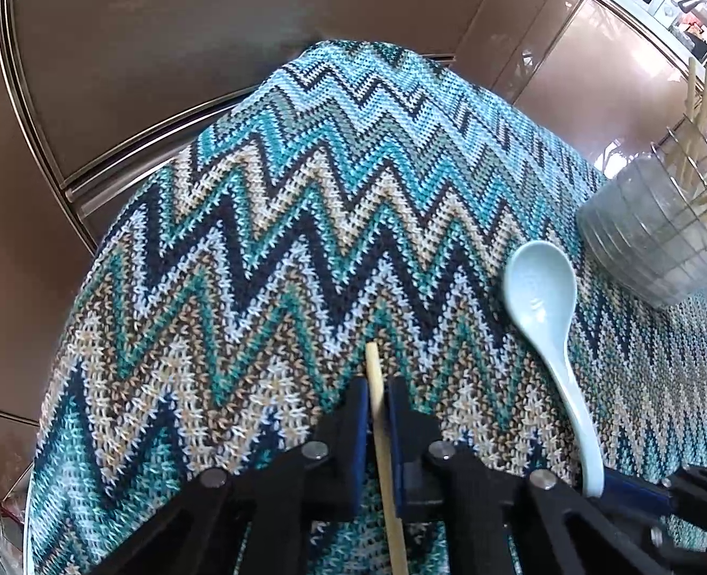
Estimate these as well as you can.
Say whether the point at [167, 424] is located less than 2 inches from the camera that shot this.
No.
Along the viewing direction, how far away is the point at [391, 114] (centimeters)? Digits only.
21.7
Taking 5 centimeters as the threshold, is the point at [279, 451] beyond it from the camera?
Yes.
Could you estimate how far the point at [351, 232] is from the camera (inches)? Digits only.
6.1
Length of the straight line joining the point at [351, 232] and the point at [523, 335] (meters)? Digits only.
0.102
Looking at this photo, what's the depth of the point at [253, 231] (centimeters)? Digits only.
14.2
